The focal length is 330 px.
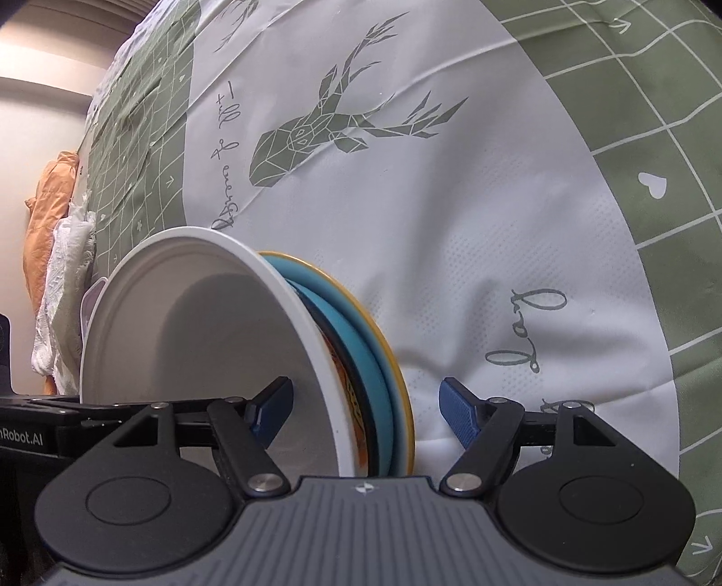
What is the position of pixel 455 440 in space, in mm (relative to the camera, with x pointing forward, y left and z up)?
(151, -44, -66)

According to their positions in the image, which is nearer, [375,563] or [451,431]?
[375,563]

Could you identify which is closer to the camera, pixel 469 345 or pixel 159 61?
pixel 469 345

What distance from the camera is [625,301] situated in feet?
0.367

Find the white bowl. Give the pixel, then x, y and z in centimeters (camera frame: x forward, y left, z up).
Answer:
(203, 343), at (14.1, 7.3, -1.8)

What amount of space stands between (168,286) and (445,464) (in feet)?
0.502

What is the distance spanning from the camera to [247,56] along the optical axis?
25.6cm

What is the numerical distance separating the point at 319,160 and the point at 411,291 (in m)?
0.106

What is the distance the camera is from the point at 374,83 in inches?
7.04

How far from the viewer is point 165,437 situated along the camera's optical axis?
65 millimetres

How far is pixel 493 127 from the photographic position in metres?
0.143

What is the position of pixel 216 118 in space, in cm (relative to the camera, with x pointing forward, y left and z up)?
(27.1, 14.5, 18.1)

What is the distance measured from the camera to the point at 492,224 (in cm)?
14.6

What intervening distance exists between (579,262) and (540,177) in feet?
0.141

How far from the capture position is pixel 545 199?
13.2cm

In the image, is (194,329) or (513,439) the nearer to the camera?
(513,439)

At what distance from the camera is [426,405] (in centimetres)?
15.9

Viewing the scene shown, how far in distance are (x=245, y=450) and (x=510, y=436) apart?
6.3 centimetres
